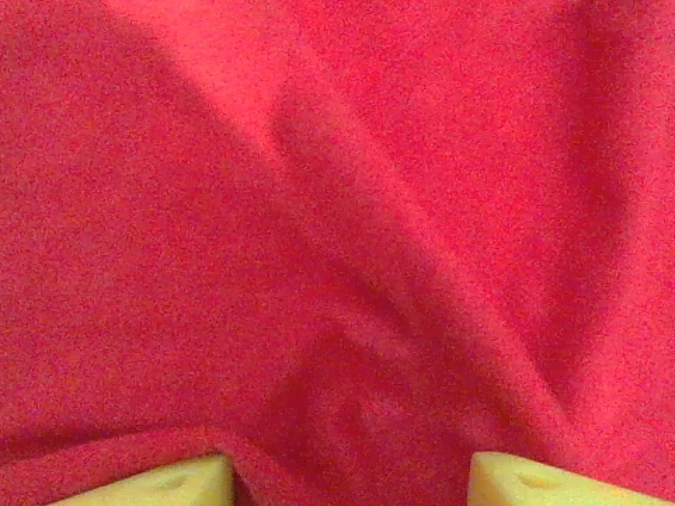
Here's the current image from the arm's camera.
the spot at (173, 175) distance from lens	3.6 inches
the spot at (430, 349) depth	3.9 inches
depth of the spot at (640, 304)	4.5 inches
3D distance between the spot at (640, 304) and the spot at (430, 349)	2.0 inches
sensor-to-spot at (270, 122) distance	3.8 inches
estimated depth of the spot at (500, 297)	4.2 inches
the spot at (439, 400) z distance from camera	3.9 inches
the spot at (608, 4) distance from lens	4.7 inches
